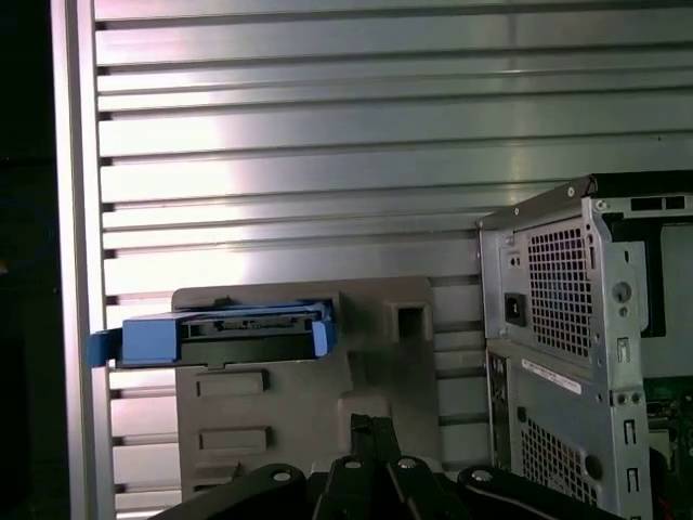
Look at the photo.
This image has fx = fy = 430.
How far do you reckon the spot at (513, 250) is from the spot at (598, 295)? (Unit: millimeters) No need to be exact. Reply in plain English.
Answer:
Just about 132 mm.
How far do you reckon the spot at (95, 315) is from the spot at (267, 480)? (Unit: millimeters) No need to be exact. Reply in plain English.
Answer:
Just about 326 mm.
How far do you reckon the spot at (242, 215) is from the spot at (36, 355)? (Unit: millimeters) No need to be exact. Reply in plain English.
Answer:
Just about 1088 mm.
between the spot at (598, 295) and the spot at (95, 315) which is further from camera
Reply in plain English.
Answer:
The spot at (95, 315) is the more distant one.
Is the spot at (36, 355) out past 2000 mm from the camera?
Answer:
No
